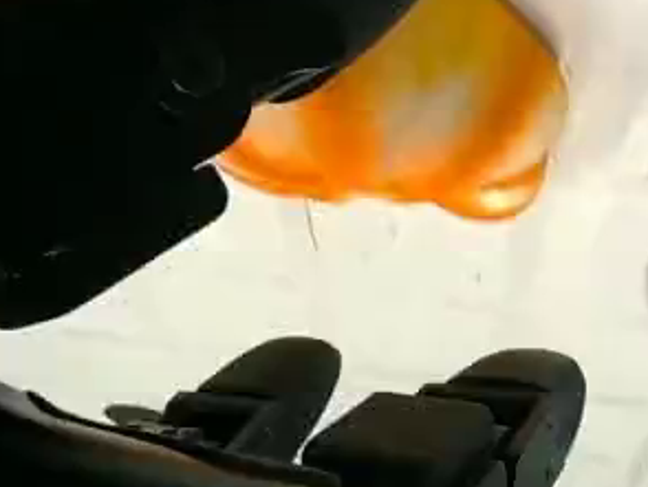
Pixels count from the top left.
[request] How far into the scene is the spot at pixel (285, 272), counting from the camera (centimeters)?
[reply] Around 37.6 cm.
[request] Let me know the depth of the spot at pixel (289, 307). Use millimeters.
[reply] Around 404 mm.
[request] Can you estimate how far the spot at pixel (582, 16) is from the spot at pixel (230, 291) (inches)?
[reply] Around 8.6 in.
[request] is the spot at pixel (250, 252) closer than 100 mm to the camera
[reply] No.
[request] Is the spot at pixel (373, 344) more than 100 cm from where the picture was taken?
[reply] No.
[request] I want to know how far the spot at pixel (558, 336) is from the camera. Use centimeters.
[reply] Around 37.9 cm.
